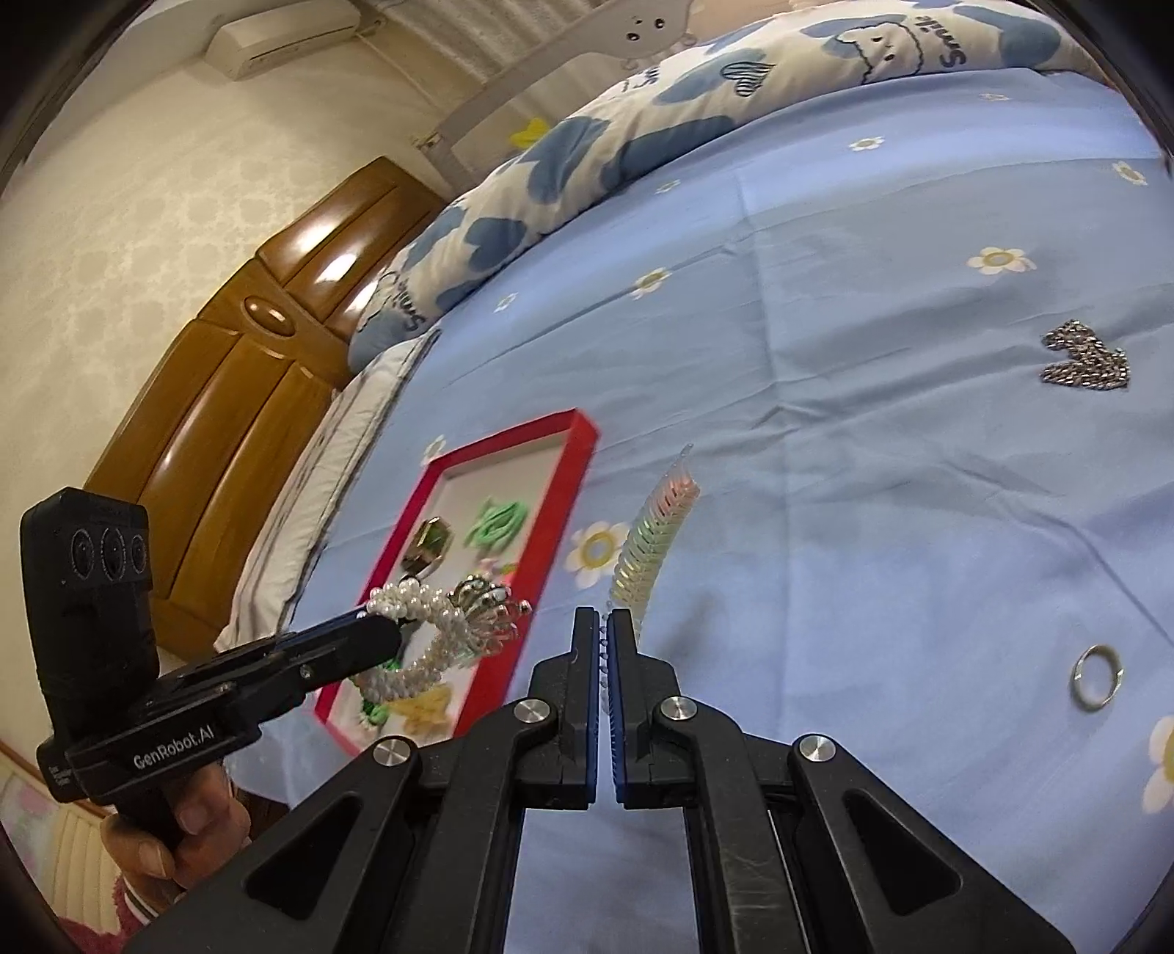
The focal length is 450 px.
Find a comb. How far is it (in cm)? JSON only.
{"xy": [654, 540], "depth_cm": 15.9}
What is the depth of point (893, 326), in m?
0.214
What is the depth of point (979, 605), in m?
0.124
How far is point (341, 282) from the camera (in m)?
1.117
